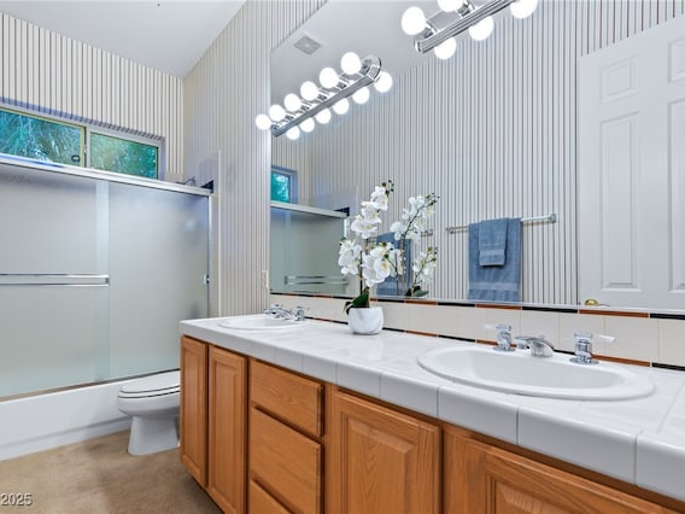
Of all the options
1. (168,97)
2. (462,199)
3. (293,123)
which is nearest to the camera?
(462,199)

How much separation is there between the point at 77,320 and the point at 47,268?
0.37m

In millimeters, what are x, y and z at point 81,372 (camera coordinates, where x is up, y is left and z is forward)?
(-741, 1678, 2411)

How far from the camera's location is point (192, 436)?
165cm

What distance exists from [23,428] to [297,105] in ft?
7.78

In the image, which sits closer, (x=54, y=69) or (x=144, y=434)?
(x=144, y=434)

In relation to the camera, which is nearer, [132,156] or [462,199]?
[462,199]

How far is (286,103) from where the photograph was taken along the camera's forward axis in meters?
2.06

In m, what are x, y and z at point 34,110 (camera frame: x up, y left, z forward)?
(1.09, 2.30, 2.80)

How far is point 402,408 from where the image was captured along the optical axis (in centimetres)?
77

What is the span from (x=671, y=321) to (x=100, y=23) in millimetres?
3619

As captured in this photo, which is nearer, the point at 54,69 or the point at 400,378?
the point at 400,378

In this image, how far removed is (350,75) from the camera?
1727 mm

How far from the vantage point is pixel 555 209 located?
1.04m

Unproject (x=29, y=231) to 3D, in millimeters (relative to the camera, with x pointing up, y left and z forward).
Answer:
(159, 1909, 2295)

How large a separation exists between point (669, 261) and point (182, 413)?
1.90m

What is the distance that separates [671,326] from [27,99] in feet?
12.5

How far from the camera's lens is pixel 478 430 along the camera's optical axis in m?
0.63

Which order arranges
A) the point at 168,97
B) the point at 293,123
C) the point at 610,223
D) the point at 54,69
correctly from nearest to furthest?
the point at 610,223 < the point at 293,123 < the point at 54,69 < the point at 168,97

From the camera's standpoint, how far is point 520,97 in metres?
1.11

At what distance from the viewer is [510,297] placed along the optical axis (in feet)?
3.66

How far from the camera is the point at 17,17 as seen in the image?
8.73ft

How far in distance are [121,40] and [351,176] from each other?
8.16 ft
